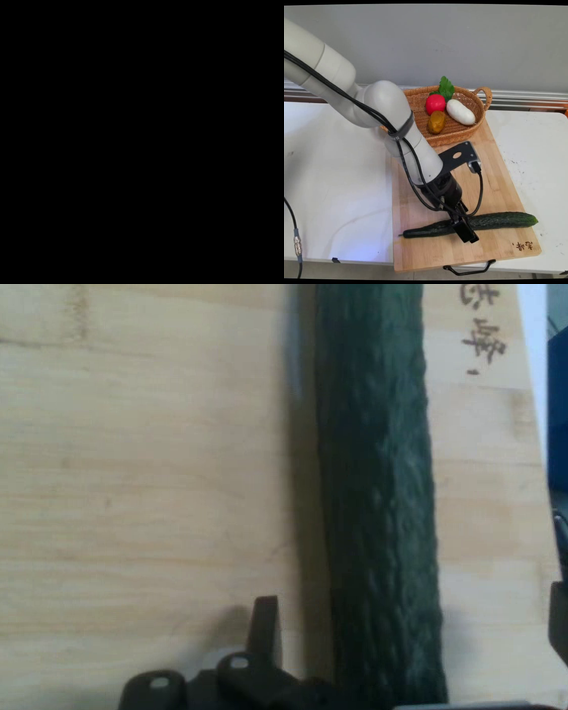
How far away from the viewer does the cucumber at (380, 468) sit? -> 0.190 metres.
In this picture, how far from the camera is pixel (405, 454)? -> 0.192 metres.
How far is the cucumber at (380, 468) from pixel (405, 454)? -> 0.009 metres.
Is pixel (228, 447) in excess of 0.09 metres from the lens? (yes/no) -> Yes.
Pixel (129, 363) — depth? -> 0.214 metres.
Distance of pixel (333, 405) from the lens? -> 0.203 metres.
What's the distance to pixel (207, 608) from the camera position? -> 0.199 metres.
